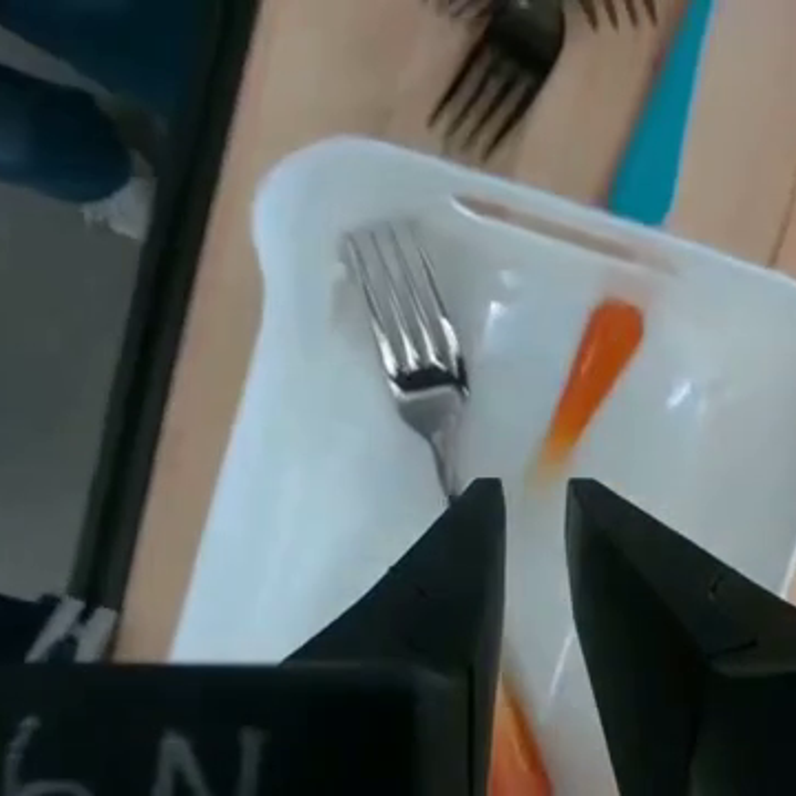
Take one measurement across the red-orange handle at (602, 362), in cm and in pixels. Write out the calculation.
True size ~ 5.4 cm
Opposite edges: (567, 458), (626, 300)
Size in pixels = sqrt((626 - 567)**2 + (458 - 300)**2) = 169 px
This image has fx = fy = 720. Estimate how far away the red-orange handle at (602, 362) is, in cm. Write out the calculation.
Distance = focal length * true size / size in pixels = 720 * 5.4 / 169 = 23.0 cm
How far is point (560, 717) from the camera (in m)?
0.238
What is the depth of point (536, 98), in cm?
23.6
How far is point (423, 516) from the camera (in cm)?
23.6
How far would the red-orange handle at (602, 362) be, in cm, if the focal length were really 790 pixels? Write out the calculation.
Distance = focal length * true size / size in pixels = 790 * 5.4 / 169 = 25.2 cm
